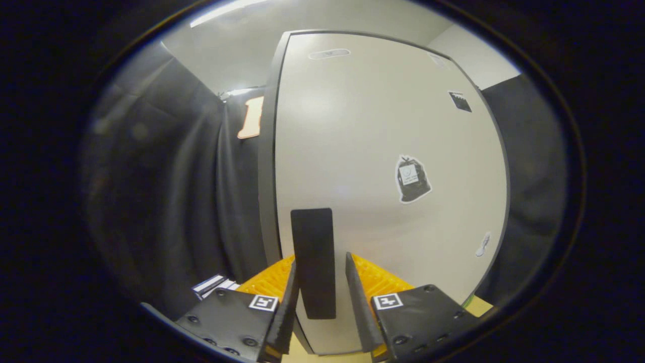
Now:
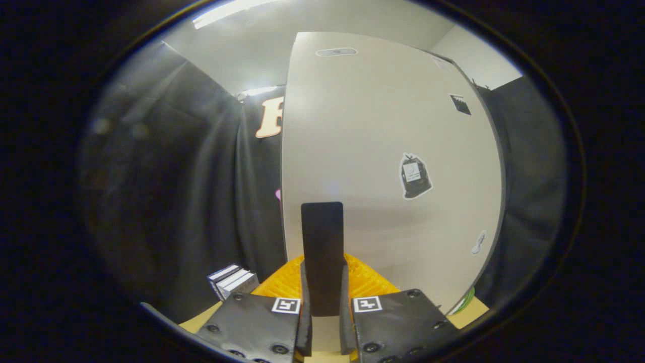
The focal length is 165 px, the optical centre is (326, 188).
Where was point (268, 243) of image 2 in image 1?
[253, 250]
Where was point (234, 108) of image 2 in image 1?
[217, 107]
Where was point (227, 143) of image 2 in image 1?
[207, 145]
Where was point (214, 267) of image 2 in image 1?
[199, 277]
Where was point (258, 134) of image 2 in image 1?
[240, 135]
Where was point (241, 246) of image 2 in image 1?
[225, 254]
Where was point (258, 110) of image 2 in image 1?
[241, 110]
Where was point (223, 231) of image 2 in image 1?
[205, 238]
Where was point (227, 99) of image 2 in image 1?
[209, 98]
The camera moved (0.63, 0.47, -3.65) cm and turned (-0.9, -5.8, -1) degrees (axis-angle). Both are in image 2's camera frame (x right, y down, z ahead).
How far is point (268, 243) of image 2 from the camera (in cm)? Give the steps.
Match in image 1: (253, 250)
Lens distortion: too large to triangulate
Depth by eye ≈ 78.1 cm
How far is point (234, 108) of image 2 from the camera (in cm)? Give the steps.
Match in image 1: (217, 107)
Lens distortion: too large to triangulate
Depth by eye ≈ 82.4 cm
